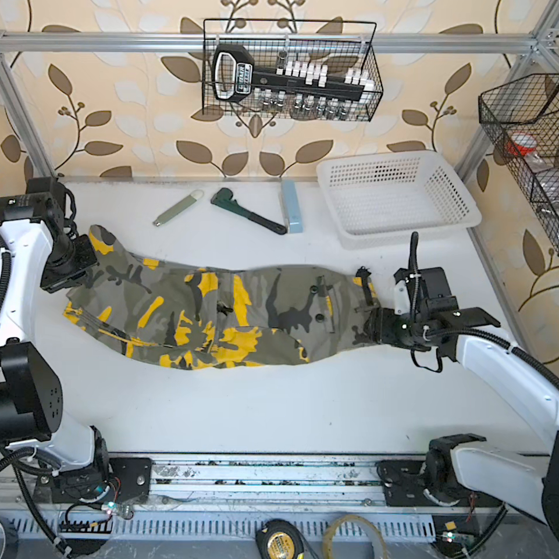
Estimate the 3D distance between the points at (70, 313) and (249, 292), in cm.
38.5
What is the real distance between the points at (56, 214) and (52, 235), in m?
0.033
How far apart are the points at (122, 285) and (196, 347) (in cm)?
19.7
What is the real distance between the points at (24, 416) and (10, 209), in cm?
26.3
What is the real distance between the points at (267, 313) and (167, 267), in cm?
25.8
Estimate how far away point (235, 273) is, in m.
1.014
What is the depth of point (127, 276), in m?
0.928
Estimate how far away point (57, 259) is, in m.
0.668
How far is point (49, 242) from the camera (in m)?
0.570
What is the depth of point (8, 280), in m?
0.492
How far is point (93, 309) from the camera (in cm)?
83.2
